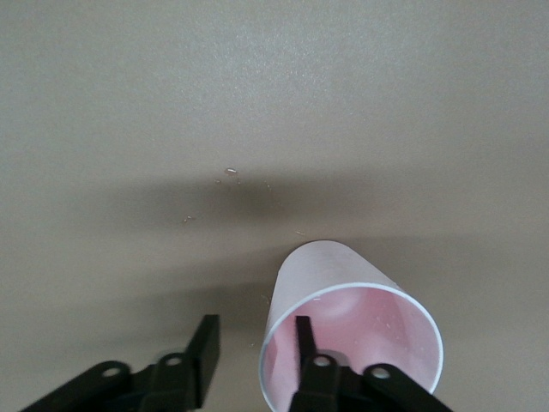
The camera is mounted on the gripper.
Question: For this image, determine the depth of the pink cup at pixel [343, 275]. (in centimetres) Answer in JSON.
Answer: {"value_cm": 14.6}

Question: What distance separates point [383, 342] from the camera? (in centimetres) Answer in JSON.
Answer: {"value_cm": 17.3}

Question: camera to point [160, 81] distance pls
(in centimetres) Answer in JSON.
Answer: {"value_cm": 18.6}

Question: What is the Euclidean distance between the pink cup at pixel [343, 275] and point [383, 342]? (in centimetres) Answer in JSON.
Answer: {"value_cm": 5.5}

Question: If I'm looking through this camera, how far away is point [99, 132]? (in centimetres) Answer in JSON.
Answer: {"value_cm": 19.1}

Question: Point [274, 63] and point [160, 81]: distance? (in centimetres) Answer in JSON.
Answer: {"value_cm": 6.5}

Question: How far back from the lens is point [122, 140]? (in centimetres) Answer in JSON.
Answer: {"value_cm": 19.3}

